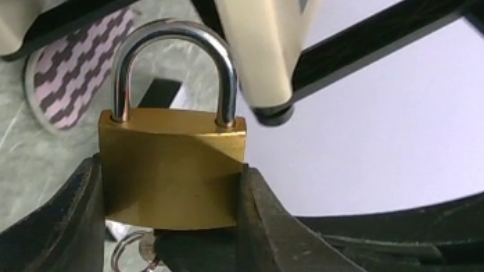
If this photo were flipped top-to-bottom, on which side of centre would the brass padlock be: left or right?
Left.
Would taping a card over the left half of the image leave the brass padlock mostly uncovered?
No.
